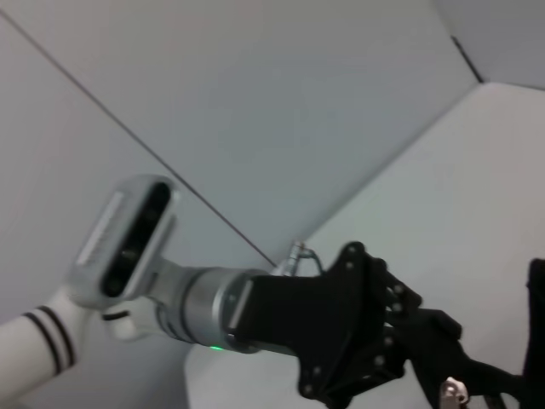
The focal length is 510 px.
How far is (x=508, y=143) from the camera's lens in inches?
24.43

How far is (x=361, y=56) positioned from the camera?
71.8 centimetres

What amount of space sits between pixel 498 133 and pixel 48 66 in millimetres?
554

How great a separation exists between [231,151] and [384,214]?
0.23 metres

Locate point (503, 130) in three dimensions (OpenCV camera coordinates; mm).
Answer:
(279, -93, 644)

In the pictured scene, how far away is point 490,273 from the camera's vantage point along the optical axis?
0.50m

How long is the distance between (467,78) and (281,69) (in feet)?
0.95

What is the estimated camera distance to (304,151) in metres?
0.75

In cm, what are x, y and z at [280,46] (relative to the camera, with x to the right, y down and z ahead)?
(0.3, -21.0, 68.2)

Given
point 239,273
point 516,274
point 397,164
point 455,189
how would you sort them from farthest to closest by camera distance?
point 397,164, point 455,189, point 516,274, point 239,273

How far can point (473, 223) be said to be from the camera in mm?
565

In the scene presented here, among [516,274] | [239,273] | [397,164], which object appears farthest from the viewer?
[397,164]

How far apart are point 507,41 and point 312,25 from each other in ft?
0.80

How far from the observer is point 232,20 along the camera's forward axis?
65.5 cm

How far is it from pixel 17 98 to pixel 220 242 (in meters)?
0.32

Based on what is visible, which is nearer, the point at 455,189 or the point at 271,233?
the point at 455,189

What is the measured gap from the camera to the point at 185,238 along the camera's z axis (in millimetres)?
746

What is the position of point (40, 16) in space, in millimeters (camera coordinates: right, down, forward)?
(-274, -219, 601)

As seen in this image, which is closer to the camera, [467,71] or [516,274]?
[516,274]

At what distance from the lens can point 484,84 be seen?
74.9 centimetres

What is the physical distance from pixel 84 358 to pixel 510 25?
732 mm

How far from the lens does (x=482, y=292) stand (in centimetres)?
49.4

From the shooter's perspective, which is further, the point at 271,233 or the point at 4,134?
the point at 271,233
